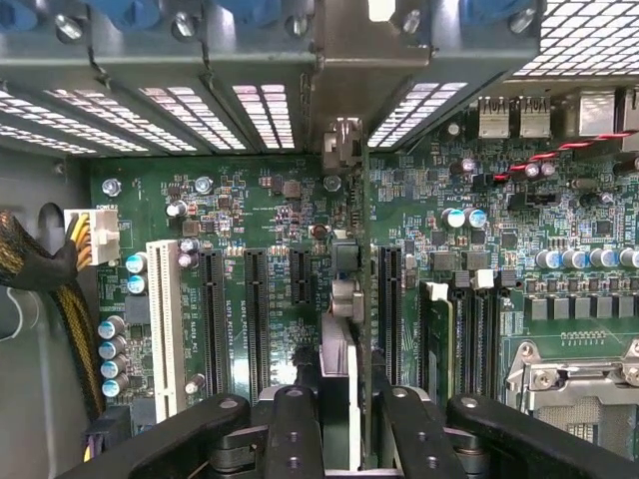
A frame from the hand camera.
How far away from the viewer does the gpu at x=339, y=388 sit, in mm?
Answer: 119 millimetres
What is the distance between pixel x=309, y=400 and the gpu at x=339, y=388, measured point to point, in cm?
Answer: 1.8 centimetres
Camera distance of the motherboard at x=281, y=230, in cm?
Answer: 18.1 centimetres
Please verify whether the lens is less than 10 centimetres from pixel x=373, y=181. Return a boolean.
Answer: false
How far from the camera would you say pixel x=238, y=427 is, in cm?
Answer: 9.7 centimetres
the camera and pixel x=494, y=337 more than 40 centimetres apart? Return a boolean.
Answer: false
